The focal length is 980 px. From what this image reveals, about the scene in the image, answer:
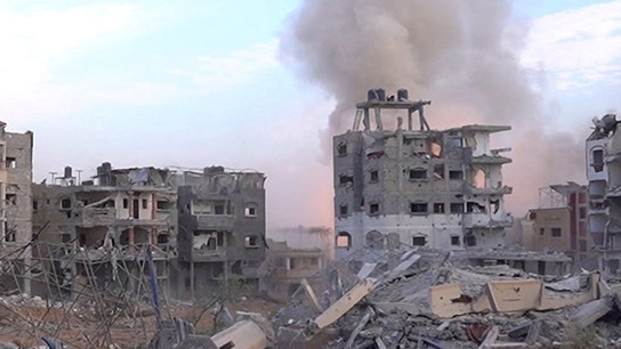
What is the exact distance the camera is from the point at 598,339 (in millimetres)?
16189

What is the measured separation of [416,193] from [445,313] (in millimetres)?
29967

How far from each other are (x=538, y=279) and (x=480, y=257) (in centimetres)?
1916

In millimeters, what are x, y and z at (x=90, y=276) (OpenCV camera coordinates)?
(-5381, 2507, 23492)

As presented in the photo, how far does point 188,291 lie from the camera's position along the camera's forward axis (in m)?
52.3

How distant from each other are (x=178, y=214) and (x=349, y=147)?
1007cm

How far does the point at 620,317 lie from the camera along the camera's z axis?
2364cm

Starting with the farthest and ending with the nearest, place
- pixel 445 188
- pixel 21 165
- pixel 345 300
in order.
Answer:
1. pixel 445 188
2. pixel 21 165
3. pixel 345 300

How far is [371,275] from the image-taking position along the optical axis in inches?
1190

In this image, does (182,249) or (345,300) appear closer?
(345,300)

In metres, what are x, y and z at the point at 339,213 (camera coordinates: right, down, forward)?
(1.57, 2.23, 55.76)

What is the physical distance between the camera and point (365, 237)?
173 feet

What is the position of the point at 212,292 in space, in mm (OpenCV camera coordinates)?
(-4946, 6010, 49370)

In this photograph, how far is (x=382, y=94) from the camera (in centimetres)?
5664

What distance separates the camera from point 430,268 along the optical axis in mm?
28722

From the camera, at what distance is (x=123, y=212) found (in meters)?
48.2

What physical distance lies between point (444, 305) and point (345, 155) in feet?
108

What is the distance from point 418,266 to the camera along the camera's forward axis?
29.8 meters

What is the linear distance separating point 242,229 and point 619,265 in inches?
765

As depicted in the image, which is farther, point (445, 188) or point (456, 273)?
point (445, 188)

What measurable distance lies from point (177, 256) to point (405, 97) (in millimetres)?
15896

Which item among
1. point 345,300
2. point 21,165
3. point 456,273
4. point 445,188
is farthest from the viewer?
point 445,188
